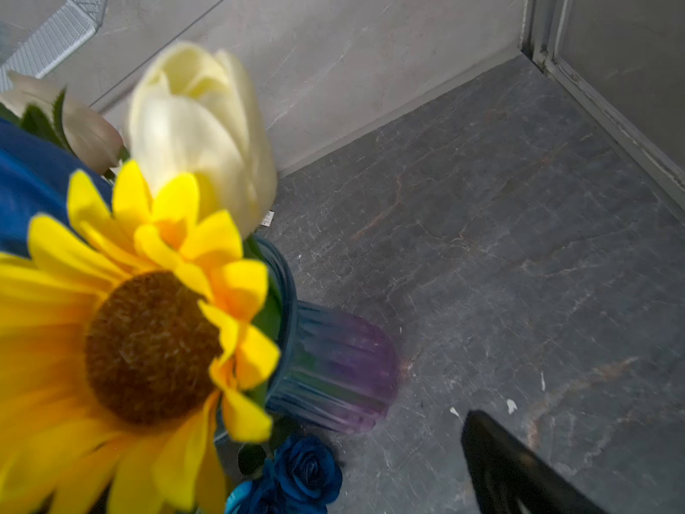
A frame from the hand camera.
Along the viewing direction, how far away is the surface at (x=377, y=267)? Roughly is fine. 37 centimetres, roughly.
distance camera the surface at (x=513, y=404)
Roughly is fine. I'd say 26 centimetres.
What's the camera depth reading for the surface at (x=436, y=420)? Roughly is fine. Looks like 28 centimetres.
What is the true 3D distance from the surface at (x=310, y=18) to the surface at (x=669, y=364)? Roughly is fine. That's roughly 48 centimetres.
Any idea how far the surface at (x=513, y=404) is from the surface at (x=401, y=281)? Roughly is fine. That's roughly 15 centimetres.
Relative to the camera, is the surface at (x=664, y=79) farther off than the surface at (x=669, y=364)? yes
